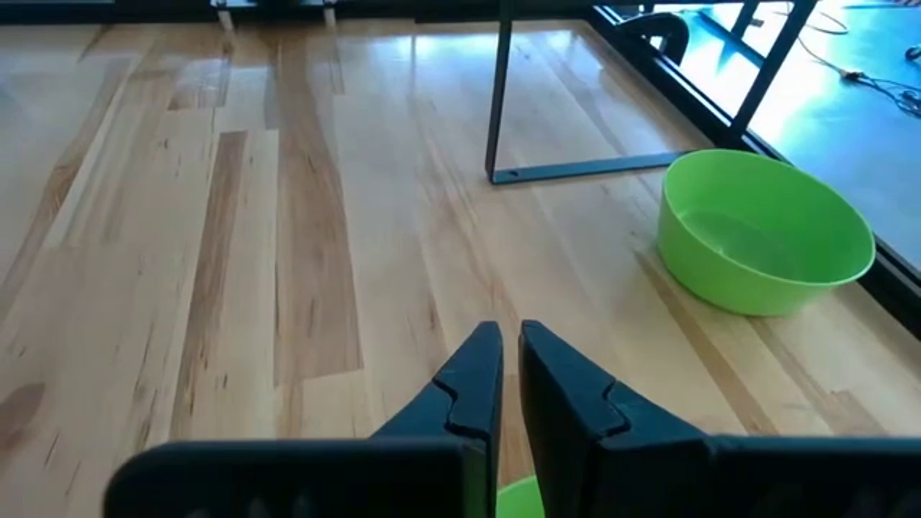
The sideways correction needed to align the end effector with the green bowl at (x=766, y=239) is 19.7 cm right.
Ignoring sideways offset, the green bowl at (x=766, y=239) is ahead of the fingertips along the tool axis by 21.3 cm.
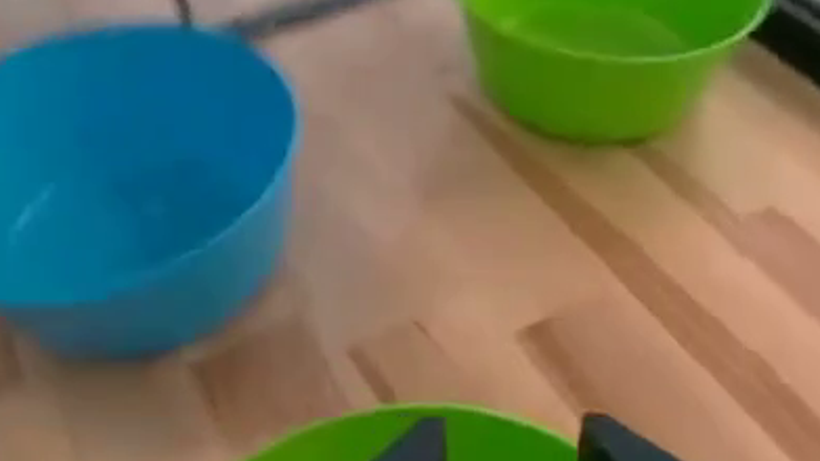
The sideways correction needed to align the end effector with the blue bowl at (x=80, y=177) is 14.8 cm left.
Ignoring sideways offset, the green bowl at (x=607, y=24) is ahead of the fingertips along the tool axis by 24.2 cm.
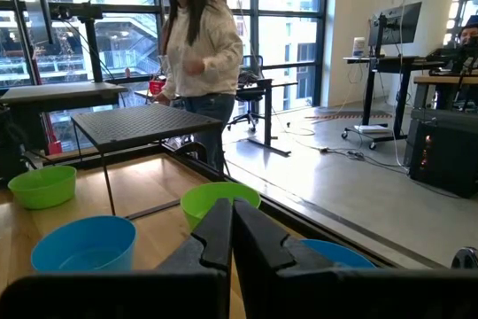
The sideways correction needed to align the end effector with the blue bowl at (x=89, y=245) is 17.2 cm left.
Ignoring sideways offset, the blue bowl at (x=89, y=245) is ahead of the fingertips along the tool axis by 23.3 cm.
